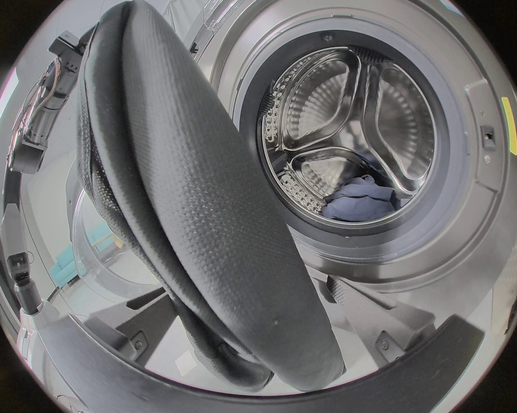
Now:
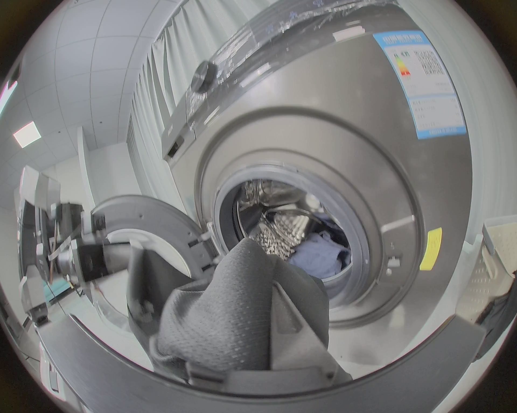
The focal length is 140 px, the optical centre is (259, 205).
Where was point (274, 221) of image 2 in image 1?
[302, 170]
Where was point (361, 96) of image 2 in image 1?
out of view
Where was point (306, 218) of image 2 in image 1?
[343, 160]
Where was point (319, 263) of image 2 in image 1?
[367, 207]
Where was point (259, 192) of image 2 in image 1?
[284, 135]
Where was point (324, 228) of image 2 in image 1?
[367, 171]
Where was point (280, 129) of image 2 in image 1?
out of view
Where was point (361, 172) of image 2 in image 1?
out of view
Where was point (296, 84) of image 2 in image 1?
out of view
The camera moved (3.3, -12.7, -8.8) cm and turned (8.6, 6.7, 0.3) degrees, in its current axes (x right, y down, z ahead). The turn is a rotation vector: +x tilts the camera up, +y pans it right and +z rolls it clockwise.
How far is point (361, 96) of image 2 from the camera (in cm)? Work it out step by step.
Match in image 1: out of view, so can't triangulate
Estimated depth ≈ 9.1 cm
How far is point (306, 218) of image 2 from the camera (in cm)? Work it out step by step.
Match in image 1: (343, 160)
Lens distortion: too large to triangulate
Estimated depth ≈ 53.3 cm
